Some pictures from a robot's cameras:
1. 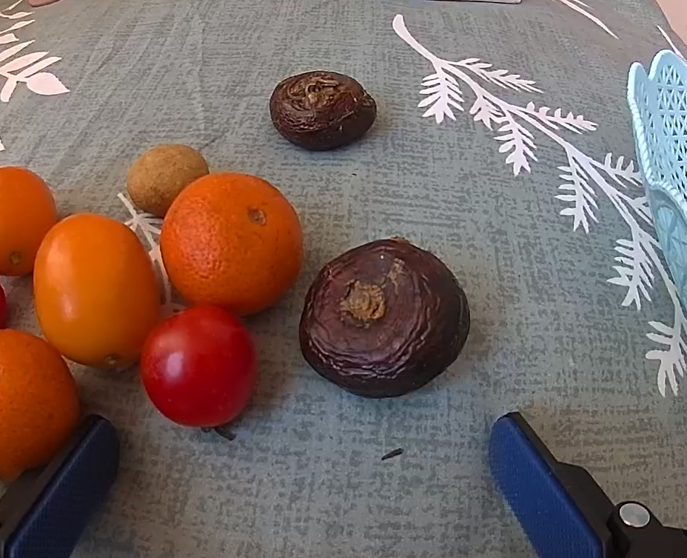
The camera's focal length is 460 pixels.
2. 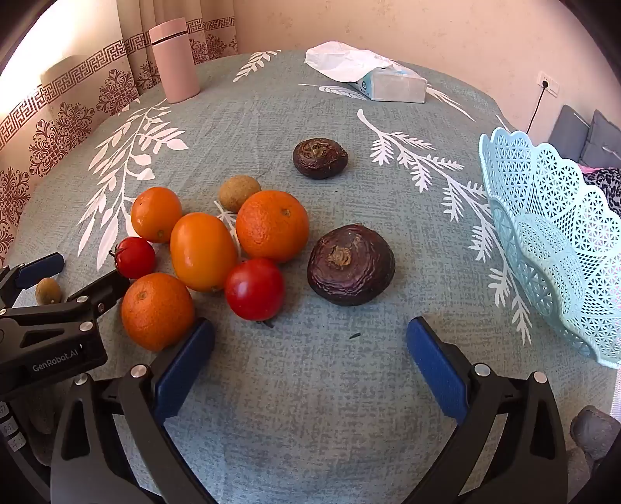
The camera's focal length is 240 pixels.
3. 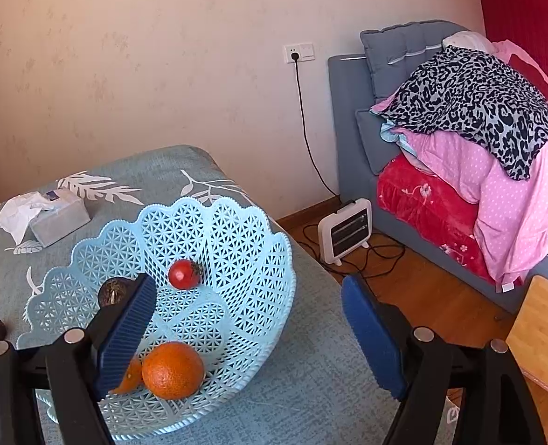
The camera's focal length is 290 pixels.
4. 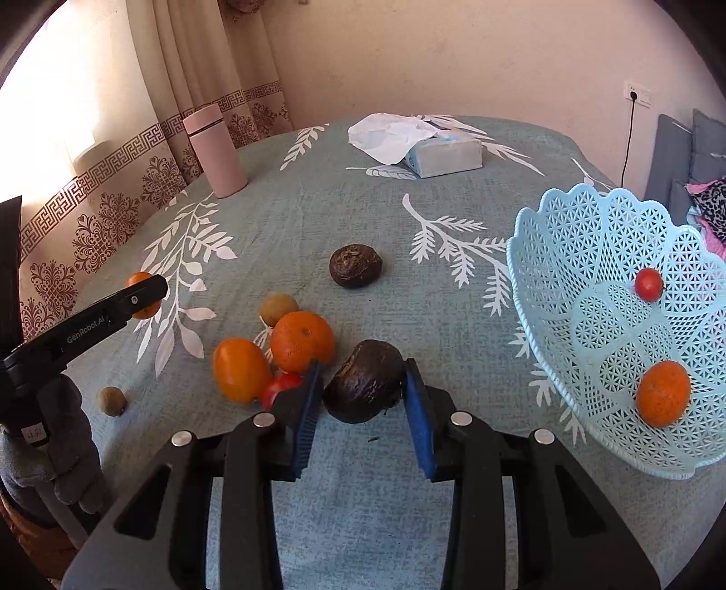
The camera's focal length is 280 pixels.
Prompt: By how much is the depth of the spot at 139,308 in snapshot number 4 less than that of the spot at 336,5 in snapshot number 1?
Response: 4.1 inches.

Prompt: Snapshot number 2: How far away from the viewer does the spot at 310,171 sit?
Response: 6.3 inches.

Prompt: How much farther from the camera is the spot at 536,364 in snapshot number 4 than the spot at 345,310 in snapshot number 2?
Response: 1.0 inches.

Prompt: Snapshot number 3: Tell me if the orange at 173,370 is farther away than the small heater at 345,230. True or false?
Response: False.

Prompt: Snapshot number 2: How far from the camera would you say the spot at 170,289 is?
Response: 3.7 inches.

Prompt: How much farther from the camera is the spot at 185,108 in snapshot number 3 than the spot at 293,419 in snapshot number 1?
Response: 38.0 inches.

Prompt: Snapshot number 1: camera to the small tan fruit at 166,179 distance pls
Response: 5.2 inches.

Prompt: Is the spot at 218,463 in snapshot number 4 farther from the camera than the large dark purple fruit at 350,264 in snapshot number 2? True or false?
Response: False.

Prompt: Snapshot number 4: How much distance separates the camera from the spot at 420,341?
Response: 6.7 inches.

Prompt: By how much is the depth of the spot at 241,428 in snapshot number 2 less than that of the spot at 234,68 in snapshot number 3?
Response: 40.2 inches.

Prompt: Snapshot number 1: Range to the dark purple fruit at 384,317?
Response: 4.1 inches.

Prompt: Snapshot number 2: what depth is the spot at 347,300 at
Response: 4.1 inches.

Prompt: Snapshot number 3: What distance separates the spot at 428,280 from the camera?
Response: 44.7 inches.

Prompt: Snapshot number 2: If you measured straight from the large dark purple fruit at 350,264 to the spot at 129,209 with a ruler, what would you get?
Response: 7.4 inches.

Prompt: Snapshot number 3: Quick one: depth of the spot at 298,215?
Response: 63.1 inches.

